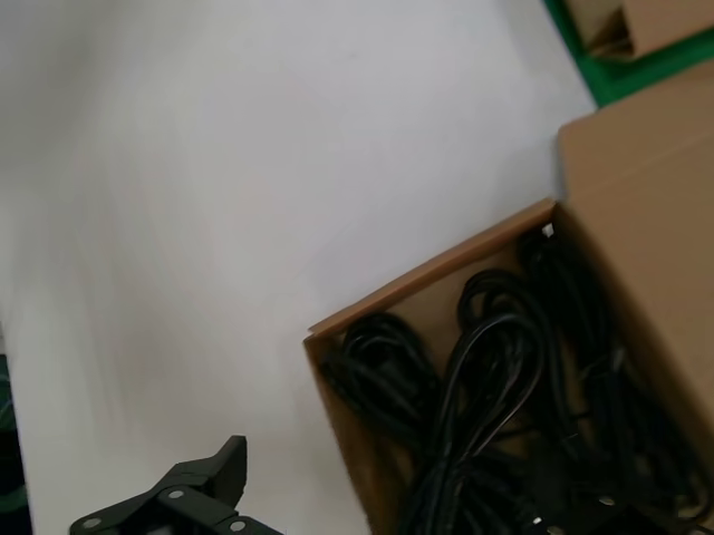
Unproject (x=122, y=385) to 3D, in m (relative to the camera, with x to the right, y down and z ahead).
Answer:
(-0.205, 0.099, 0.375)

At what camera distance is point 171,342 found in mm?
370

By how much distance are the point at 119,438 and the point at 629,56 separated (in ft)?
1.564

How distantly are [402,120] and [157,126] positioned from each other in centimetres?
22.7

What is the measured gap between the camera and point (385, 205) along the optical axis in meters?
0.339

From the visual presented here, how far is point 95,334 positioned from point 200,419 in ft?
0.416

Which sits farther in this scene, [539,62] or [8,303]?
[8,303]

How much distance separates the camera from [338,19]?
14.50 inches

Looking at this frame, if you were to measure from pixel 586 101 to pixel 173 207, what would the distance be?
0.342m

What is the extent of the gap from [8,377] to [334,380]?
34.4 centimetres

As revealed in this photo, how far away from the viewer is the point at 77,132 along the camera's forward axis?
1.372ft

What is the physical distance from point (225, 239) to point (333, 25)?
0.203m

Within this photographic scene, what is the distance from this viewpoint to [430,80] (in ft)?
1.118

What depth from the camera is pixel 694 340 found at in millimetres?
235

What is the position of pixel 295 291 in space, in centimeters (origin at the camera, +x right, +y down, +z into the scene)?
(-5.1, 1.7, 35.1)

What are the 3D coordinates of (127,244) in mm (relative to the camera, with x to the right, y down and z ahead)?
(-208, -23, 391)

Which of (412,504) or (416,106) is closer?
(412,504)

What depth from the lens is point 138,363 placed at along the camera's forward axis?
1.228 feet

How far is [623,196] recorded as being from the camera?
25.8 cm

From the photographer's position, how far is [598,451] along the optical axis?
26.7 centimetres

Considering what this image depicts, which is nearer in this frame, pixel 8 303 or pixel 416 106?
pixel 416 106

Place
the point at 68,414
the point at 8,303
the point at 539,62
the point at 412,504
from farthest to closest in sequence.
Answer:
1. the point at 8,303
2. the point at 68,414
3. the point at 539,62
4. the point at 412,504

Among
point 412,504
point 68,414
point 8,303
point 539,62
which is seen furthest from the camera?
point 8,303
